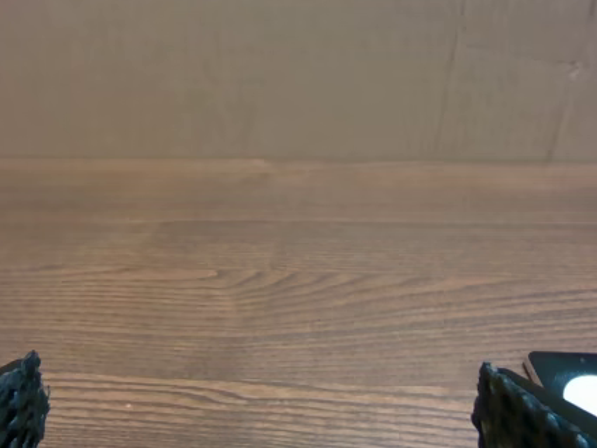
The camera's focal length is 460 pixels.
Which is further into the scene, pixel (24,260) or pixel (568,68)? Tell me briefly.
Pixel (568,68) is deeper.
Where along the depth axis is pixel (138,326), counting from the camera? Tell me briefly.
I'd say 344 millimeters.
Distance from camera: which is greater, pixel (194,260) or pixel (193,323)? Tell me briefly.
Pixel (194,260) is further.
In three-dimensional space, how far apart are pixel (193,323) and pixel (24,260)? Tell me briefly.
It's about 196 millimeters.
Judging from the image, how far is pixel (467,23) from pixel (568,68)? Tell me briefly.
Looks like 137 millimeters.
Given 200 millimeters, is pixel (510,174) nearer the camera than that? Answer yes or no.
No
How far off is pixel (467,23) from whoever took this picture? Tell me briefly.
544 millimeters from the camera.
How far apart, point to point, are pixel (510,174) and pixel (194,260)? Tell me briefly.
Approximately 406 millimeters.
